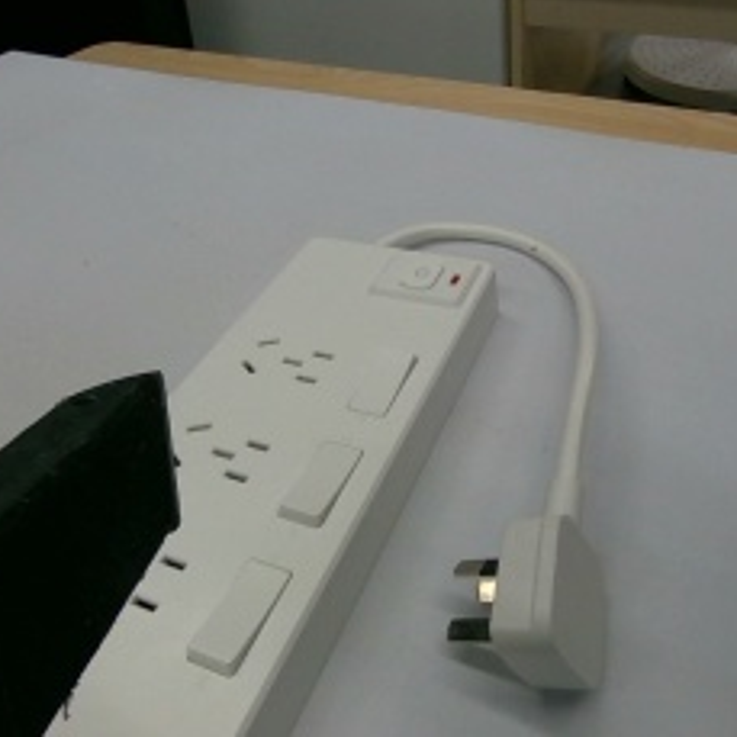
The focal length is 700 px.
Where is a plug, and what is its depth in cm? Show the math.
Position in the image: (539, 587)
Opposite edges: (527, 519), (527, 680)
Span in the image = 680 − 519 = 161 px
Actual span ≈ 3.8 cm
Depth = focal length × actual span ÷ span in the image = 700 × 3.8 ÷ 161 = 16.5 cm
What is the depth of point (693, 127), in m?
0.449
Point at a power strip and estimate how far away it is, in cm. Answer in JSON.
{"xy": [310, 407], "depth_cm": 23.0}
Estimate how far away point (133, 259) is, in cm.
35.3
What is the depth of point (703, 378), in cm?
25.8
